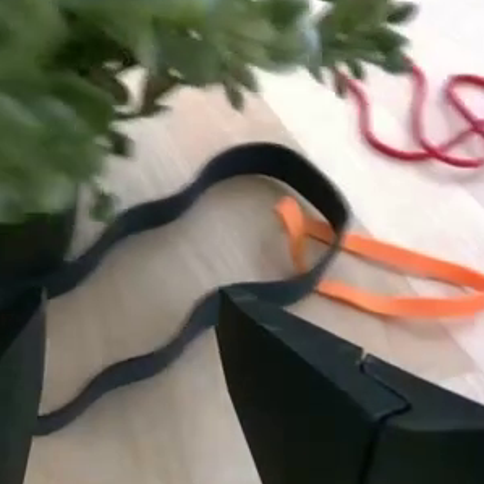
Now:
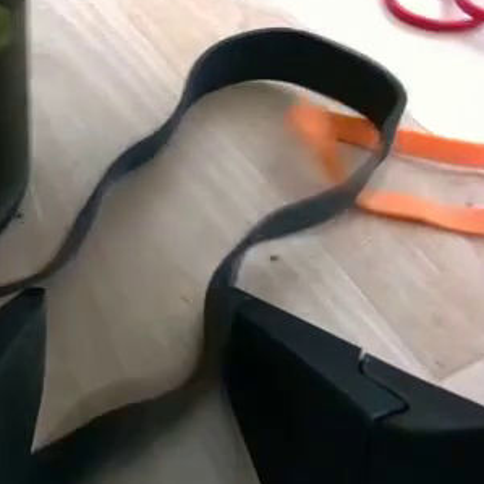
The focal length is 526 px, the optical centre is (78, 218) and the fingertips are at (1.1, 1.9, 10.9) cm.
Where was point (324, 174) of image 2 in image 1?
[292, 261]
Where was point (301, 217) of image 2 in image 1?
[271, 293]
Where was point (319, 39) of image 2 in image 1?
[297, 156]
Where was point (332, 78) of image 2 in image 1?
[304, 186]
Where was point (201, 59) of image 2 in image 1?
[211, 162]
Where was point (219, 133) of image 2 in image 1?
[215, 218]
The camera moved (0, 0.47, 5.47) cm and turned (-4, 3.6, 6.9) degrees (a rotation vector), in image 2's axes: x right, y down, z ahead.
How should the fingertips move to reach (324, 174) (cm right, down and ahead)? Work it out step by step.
Same point in image 1: (292, 261)
Lens distortion: small
With the camera's turn undone = (292, 261) rotated by (4, -3.6, -6.9) degrees = (255, 200)
Shift in x = 255 - 324 = -69 px
Pixels from centre = 255 - 78 = 177 px
Depth = (focal length × move right - pixels from centre × move ahead) / shift = (526 × 0 - 177 × 5.47) / (-69) = (0 - 968.19) / (-69) = -968.19 / (-69) = 14.0 cm
Right of the camera = (x - centre x) × depth / focal length = (324 - 78) × 14.0 / 526 = 6.5 cm
Down from the camera = (y - centre y) × depth / focal length = (174 - 218) × 14.0 / 526 = -1.2 cm
Offset = (right, down, depth) - fingertips = (6.5, -1.2, 14.0) - (1.1, 1.9, 10.9) = (5.4, -3.1, 3.1) cm
Between the fingers? no
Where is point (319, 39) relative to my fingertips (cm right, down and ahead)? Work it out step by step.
Same point in image 1: (297, 156)
Lens distortion: small
With the camera's turn undone = (297, 156) rotated by (4, -3.6, -6.9) degrees = (251, 97)
Shift in x = 251 - 319 = -68 px
Pixels from centre = 251 - 78 = 173 px
Depth = (focal length × move right - pixels from centre × move ahead) / shift = (526 × 0 - 173 × 5.47) / (-68) = (0 - 946.31) / (-68) = -946.31 / (-68) = 13.9 cm
Right of the camera = (x - centre x) × depth / focal length = (319 - 78) × 13.9 / 526 = 6.4 cm
Down from the camera = (y - centre y) × depth / focal length = (39 - 218) × 13.9 / 526 = -4.7 cm
Offset = (right, down, depth) - fingertips = (6.4, -4.7, 13.9) - (1.1, 1.9, 10.9) = (5.3, -6.6, 3.0) cm
Between the fingers? no
